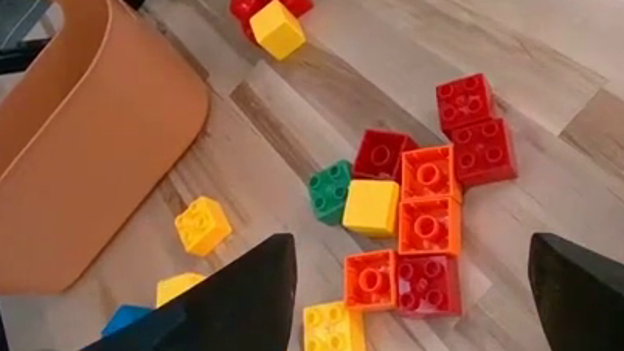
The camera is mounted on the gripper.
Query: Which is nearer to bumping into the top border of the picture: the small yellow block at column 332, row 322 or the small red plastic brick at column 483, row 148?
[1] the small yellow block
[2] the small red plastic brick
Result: 2
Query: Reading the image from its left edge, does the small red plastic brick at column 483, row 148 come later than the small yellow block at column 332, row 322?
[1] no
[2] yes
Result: 2
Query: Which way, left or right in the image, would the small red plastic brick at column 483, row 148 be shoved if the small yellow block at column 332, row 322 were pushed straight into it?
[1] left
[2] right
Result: 2
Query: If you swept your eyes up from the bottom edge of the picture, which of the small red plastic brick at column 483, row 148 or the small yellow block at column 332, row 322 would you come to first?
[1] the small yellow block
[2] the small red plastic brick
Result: 1
